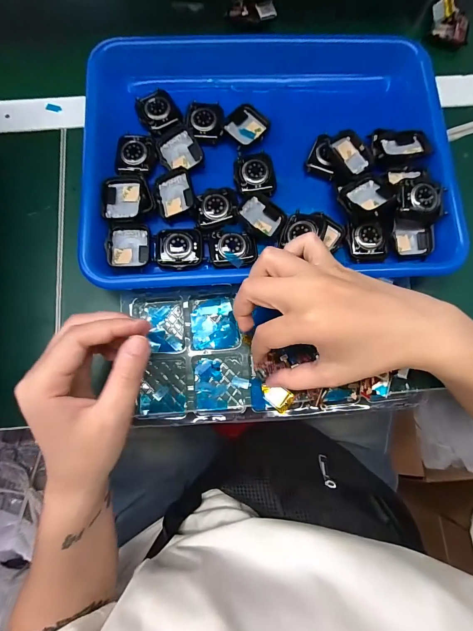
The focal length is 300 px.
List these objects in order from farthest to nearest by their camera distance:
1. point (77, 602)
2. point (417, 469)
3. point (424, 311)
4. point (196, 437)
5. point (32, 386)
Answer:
point (417, 469) > point (196, 437) > point (77, 602) > point (424, 311) > point (32, 386)

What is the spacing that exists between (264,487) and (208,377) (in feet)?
0.483

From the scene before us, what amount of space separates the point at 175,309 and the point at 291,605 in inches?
9.36

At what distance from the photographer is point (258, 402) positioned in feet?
0.869

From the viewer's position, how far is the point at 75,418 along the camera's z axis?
0.184 m

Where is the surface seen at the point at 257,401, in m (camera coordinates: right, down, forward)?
(0.018, 0.075, 0.265)

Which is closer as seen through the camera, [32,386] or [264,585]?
[32,386]

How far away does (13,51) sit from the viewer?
4.472 ft

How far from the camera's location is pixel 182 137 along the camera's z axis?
11.30 inches

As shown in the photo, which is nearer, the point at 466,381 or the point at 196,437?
the point at 466,381

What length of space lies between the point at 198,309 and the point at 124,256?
81 mm

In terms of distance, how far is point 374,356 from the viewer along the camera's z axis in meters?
0.198

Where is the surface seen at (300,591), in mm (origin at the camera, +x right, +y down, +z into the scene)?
(46, 199, 219)

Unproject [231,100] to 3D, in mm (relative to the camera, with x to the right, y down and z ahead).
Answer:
(-5, -217, 306)

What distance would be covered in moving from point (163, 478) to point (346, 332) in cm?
38.5

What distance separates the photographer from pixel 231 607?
0.206 metres

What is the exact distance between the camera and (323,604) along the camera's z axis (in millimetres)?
208

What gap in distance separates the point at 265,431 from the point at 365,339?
0.206 metres

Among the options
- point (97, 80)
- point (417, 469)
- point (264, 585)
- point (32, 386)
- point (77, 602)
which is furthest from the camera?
point (417, 469)

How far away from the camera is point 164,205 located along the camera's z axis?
283 mm

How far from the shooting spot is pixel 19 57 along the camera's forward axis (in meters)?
1.383

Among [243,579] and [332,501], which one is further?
[332,501]
